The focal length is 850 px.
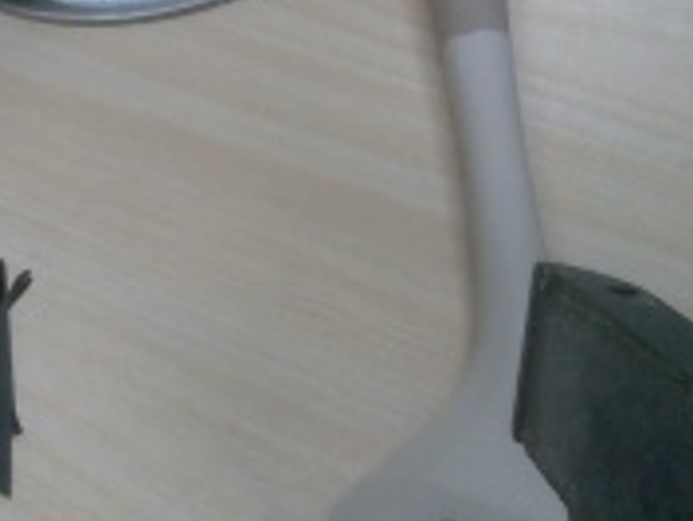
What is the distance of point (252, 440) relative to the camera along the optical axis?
0.16 m

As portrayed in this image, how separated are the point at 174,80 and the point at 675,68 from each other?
0.397 feet

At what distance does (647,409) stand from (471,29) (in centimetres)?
16.1

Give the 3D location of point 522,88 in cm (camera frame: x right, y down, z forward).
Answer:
(4.1, -4.2, 21.7)

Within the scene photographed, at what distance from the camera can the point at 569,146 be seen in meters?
0.20

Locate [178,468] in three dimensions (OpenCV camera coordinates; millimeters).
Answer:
(-32, 40, 160)

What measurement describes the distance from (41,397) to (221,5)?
123 mm

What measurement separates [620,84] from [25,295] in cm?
14.8

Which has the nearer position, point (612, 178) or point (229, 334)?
point (229, 334)

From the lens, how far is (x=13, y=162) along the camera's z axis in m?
0.20

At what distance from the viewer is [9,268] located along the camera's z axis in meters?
0.18

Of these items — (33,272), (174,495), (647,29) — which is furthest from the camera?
(647,29)

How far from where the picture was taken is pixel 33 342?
174mm

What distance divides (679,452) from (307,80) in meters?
0.16

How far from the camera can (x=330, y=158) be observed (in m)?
0.20

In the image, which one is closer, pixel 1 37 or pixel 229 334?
pixel 229 334

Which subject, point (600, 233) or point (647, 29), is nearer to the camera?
point (600, 233)

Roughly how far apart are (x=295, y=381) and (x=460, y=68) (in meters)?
0.09

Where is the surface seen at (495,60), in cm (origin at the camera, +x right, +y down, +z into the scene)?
(3.5, -4.9, 21.9)

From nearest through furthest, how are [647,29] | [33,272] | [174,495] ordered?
[174,495], [33,272], [647,29]

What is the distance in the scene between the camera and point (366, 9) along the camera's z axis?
0.23m

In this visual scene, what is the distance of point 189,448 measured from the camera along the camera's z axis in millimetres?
163

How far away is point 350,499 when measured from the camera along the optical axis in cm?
15.7
